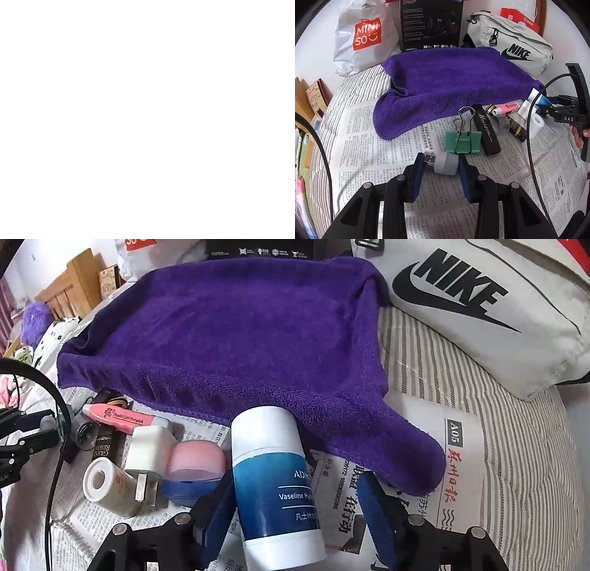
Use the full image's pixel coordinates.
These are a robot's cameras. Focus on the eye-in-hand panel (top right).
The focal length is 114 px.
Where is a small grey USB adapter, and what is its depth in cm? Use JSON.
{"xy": [445, 164], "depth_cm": 10.3}
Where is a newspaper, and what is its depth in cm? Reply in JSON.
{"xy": [372, 147], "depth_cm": 12.8}
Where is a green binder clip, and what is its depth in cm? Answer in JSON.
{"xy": [461, 142], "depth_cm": 12.2}
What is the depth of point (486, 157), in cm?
12.6
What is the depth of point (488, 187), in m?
0.063
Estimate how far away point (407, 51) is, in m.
0.325
